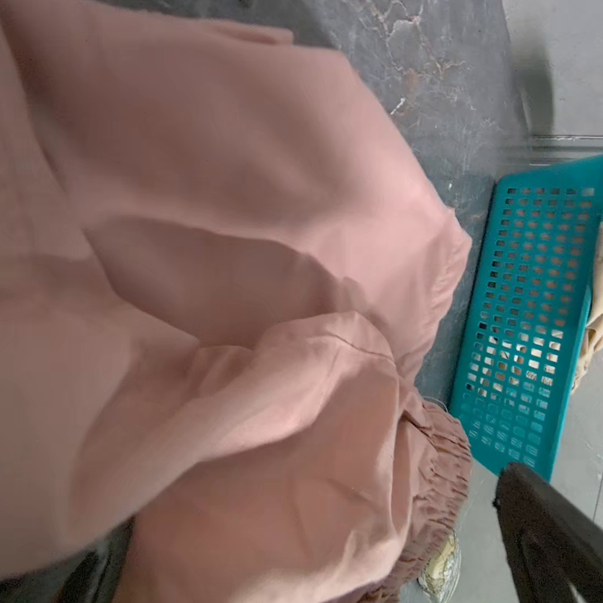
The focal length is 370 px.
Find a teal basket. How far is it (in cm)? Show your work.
Position in the image: (531, 298)
Endpoints: (493, 471), (560, 164)
Apparent size = √((560 - 493)² + (471 - 164)²) = 314 px
Real size ≈ 29.0 cm
Depth = focal length × real size / apparent size = 370 × 29.0 / 314 = 34.2 cm
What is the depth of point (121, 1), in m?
0.084
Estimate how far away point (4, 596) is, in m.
0.061
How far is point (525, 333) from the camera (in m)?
0.365
